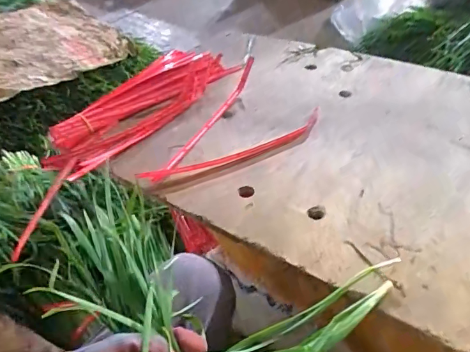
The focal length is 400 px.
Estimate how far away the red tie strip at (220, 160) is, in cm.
60.7
